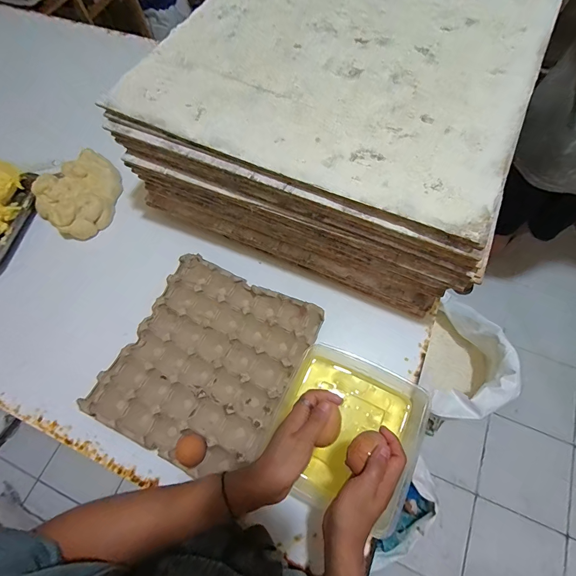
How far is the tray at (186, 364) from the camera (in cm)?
54.3
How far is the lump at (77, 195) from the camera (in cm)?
70.6
